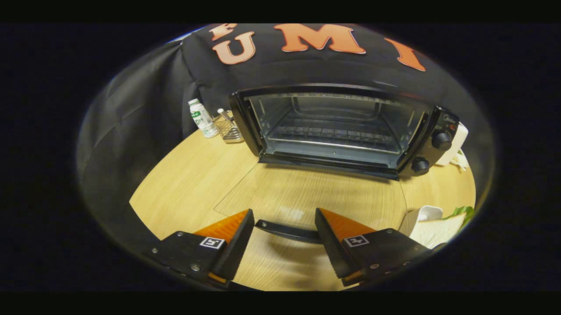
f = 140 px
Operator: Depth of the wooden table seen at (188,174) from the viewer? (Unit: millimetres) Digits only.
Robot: 377
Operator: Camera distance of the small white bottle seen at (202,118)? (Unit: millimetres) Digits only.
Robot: 459
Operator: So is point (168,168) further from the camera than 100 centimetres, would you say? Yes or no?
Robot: no
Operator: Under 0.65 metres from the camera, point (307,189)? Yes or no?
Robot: yes
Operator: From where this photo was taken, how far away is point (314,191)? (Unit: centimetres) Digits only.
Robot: 26.5
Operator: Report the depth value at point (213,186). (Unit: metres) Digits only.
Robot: 0.324
